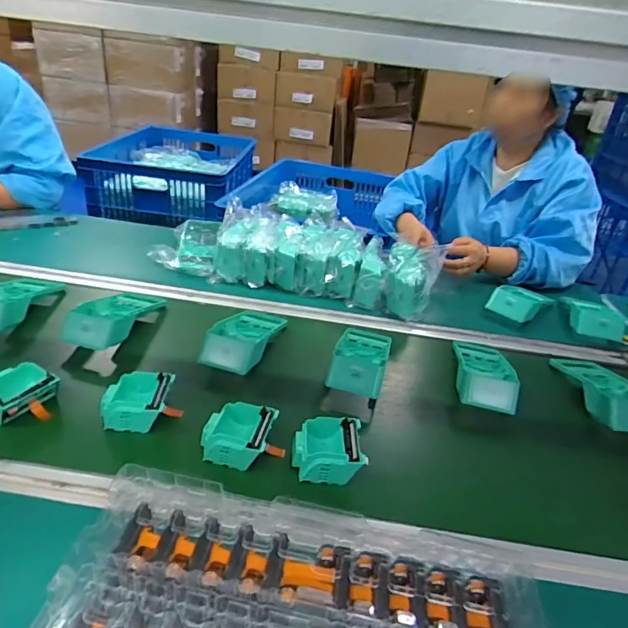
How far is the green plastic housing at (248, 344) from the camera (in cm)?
77.8
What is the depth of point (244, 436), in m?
0.558
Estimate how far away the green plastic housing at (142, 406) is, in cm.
60.5
